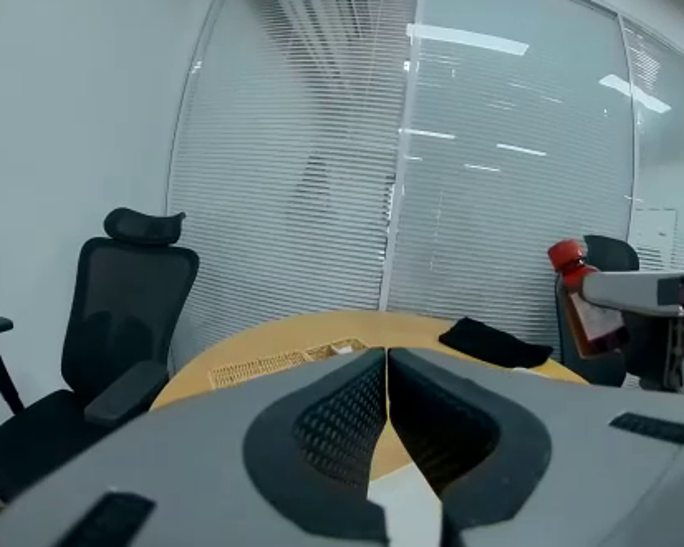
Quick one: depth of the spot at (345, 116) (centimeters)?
82.6
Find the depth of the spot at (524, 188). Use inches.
29.4
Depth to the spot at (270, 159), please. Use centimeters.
92.1
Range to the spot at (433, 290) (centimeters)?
90.6
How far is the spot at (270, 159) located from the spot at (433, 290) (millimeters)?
815
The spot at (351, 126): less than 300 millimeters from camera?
no
